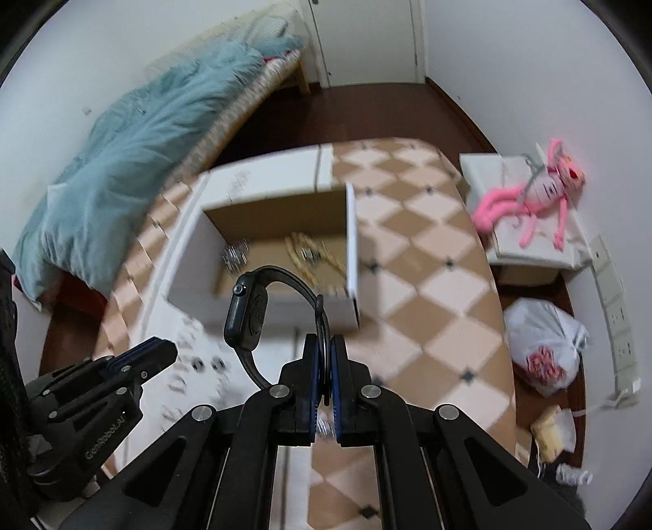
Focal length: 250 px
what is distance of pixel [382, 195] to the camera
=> 31cm
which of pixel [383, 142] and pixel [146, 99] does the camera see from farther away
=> pixel [146, 99]
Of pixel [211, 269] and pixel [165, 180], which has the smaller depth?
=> pixel [211, 269]
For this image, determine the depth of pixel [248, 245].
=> 31cm
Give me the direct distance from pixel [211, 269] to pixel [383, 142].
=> 34cm
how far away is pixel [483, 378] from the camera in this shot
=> 18cm
